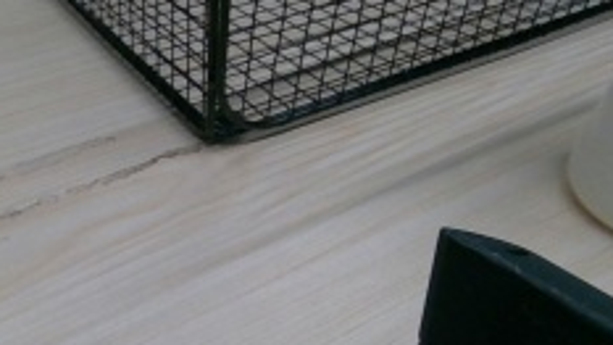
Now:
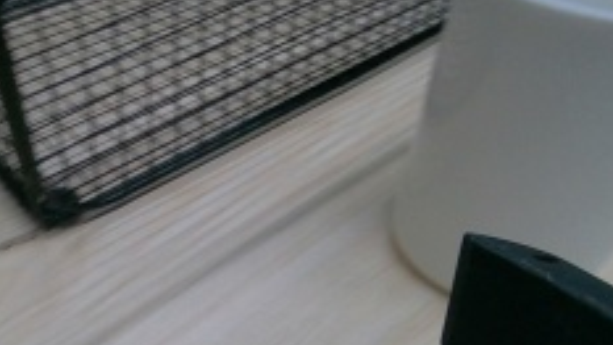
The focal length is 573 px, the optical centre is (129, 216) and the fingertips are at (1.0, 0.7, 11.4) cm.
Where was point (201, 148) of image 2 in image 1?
[362, 89]
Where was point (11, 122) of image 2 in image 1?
[211, 34]
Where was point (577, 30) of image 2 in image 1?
out of view
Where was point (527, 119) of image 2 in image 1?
out of view
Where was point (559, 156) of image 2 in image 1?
out of view
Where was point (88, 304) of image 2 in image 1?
[254, 210]
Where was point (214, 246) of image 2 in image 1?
[378, 175]
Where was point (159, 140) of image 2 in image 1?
[320, 79]
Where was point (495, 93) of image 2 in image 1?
out of view
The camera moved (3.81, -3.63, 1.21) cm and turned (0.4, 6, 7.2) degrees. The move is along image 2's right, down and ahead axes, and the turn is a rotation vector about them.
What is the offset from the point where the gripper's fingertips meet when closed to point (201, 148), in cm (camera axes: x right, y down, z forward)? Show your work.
Same point in image 1: (362, 89)
Lens distortion: small
Corrected for the turn = (362, 89) rotated by (-0.4, -6, -7.2) degrees = (278, 74)
Parallax in x = 278 - 201 = 77 px
Pixels from centre = 278 - 129 = 149 px
Depth = (focal length * move right - pixels from centre * move ahead) / parallax = (573 * 3.81 - 149 * 1.21) / 77 = (2183.13 - 180.29) / 77 = 2002.84 / 77 = 26.0 cm
Right of the camera = (x - centre x) * depth / focal length = (201 - 129) * 26.0 / 573 = 3.3 cm
Down from the camera = (y - centre y) * depth / focal length = (148 - 216) * 26.0 / 573 = -3.1 cm
From the fingertips = (right, down, depth) - fingertips = (3.3, -3.1, 26.0) - (1.0, 0.7, 11.4) = (2.3, -3.8, 14.6) cm
If I closed now, would that point be between the fingertips? no
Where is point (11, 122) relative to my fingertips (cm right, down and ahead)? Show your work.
Same point in image 1: (211, 34)
Lens distortion: small
Corrected for the turn = (211, 34) rotated by (-0.4, -6, -7.2) degrees = (128, 35)
Parallax in x = 128 - 11 = 117 px
Pixels from centre = 128 - 129 = -1 px
Depth = (focal length * move right - pixels from centre * move ahead) / parallax = (573 * 3.81 - (-1) * 1.21) / 117 = (2183.13 - (-1.21)) / 117 = 2184.34 / 117 = 18.7 cm
Right of the camera = (x - centre x) * depth / focal length = (11 - 129) * 18.7 / 573 = -3.9 cm
Down from the camera = (y - centre y) * depth / focal length = (122 - 216) * 18.7 / 573 = -3.1 cm
From the fingertips = (right, down, depth) - fingertips = (-3.9, -3.1, 18.7) - (1.0, 0.7, 11.4) = (-4.9, -3.8, 7.3) cm
If I closed now, would that point be between the fingertips? no
